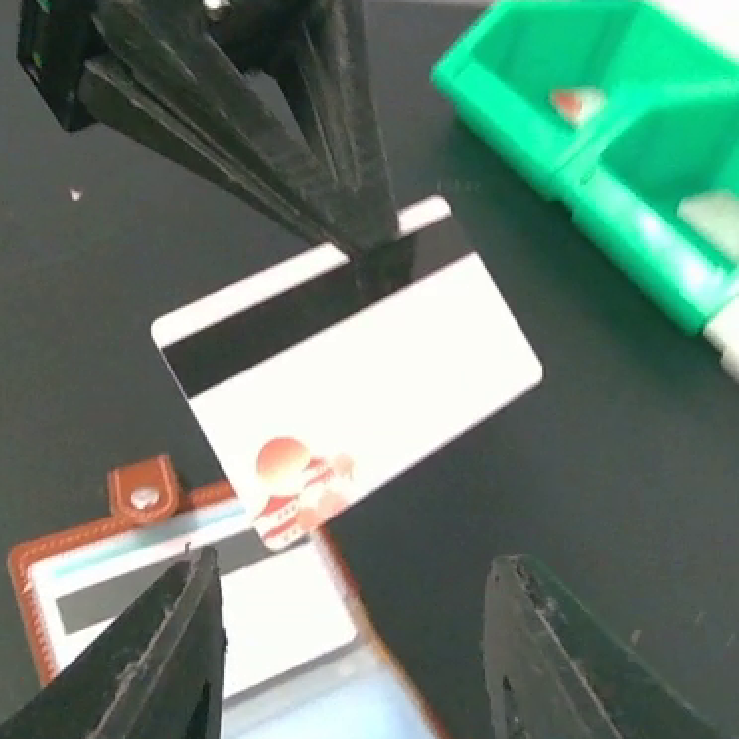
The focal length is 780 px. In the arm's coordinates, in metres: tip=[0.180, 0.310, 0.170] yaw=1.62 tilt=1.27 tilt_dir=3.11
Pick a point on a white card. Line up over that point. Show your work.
White card: at (322, 386)
Where the gripper would land: below the picture
Offset right in the picture ≈ 0.002 m
Offset up in the picture ≈ 0.071 m
Picture right, in the arm's axes = (cos(yaw), sin(yaw)) = (cos(1.62), sin(1.62)) = (-0.049, 0.999)
Picture up, in the arm's axes = (-sin(yaw), cos(yaw)) = (-0.999, -0.049)
Move = offset right × picture right + offset up × picture up = 0.002 × (-0.049, 0.999) + 0.071 × (-0.999, -0.049) = (-0.071, -0.001) m
New position = tip + move = (0.180, 0.310) + (-0.071, -0.001) = (0.109, 0.309) m
Distance to move = √((-0.071)² + (-0.001)²) = 0.071 m
Lined up before moving (within 0.02 m)? 0.071 ≥ 0.02, so no
